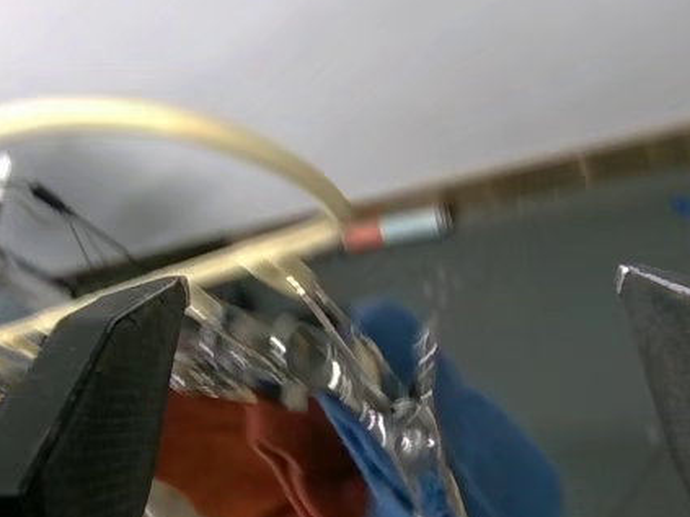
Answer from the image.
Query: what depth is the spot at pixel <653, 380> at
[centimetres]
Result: approx. 9.8 cm
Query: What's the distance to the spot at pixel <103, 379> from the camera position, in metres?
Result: approx. 0.072 m
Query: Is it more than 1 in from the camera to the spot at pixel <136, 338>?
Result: yes
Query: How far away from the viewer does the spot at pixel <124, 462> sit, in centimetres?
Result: approx. 7.7 cm
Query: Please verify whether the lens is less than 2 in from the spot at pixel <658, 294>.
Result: no
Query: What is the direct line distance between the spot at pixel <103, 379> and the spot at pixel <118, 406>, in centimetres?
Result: approx. 0.5 cm
